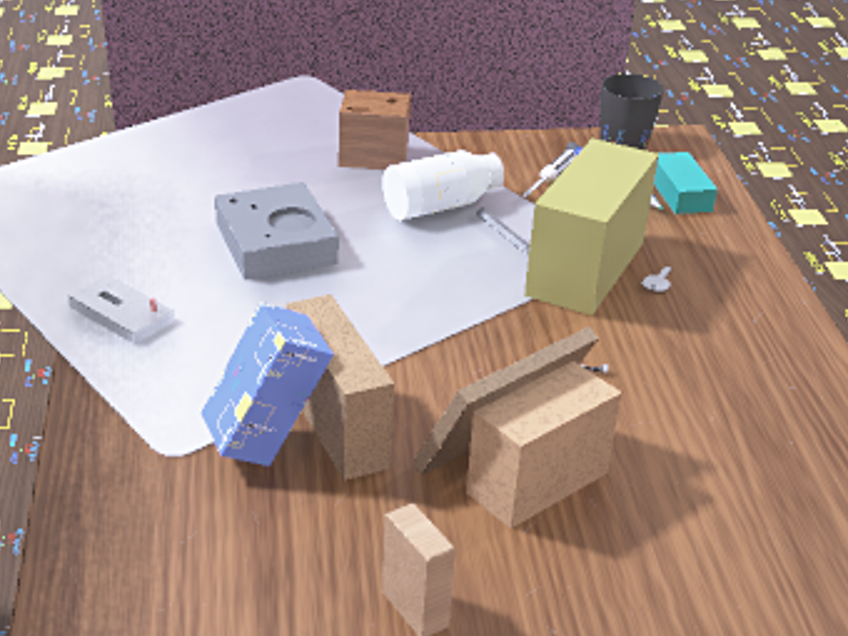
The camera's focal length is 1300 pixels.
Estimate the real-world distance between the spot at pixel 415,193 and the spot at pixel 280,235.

127mm

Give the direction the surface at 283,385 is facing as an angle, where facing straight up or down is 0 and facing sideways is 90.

90°

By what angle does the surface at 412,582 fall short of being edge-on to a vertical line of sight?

0°

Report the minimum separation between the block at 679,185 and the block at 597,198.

64mm

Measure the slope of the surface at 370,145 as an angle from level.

90°

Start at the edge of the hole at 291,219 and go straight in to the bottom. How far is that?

6mm

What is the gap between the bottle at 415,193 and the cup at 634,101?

139mm

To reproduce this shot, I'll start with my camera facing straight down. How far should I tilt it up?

56°

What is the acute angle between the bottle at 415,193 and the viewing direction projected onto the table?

60°

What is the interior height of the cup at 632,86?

51mm

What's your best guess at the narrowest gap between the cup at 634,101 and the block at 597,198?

143mm

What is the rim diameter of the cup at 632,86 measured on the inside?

54mm

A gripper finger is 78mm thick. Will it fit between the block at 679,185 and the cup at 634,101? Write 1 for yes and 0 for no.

0

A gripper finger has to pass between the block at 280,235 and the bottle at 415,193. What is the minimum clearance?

67mm

